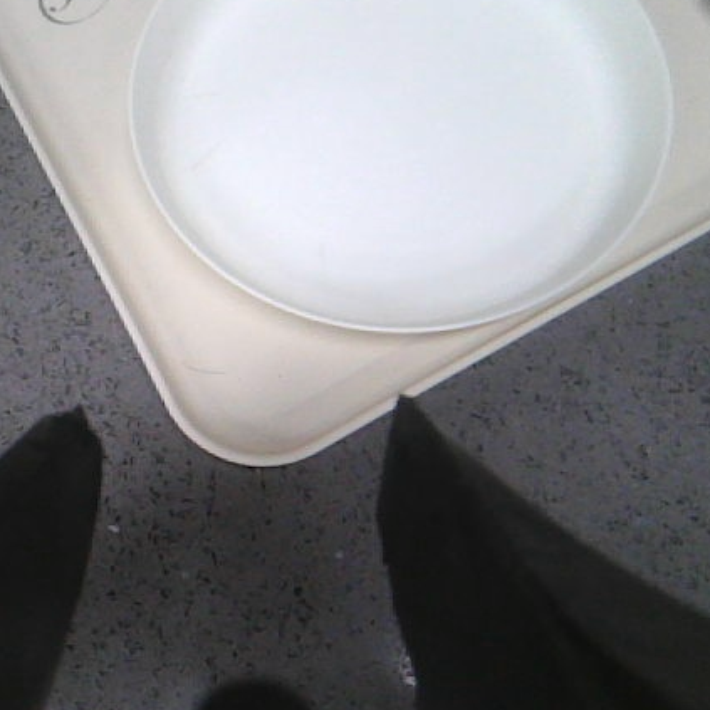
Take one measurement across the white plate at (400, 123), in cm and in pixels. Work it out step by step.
Physical size ≈ 18.4 cm
Opposite edges: (131, 126), (670, 126)
Apparent size = 670 − 131 = 539 px
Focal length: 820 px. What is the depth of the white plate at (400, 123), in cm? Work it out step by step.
Depth = focal length × physical size / apparent size = 820 × 18.4 / 539 = 28.0 cm
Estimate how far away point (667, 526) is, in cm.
24.4
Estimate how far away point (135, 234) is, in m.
0.295
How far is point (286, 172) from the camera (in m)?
0.299
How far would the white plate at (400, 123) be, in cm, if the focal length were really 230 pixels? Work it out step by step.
Depth = focal length × physical size / apparent size = 230 × 18.4 / 539 = 7.9 cm
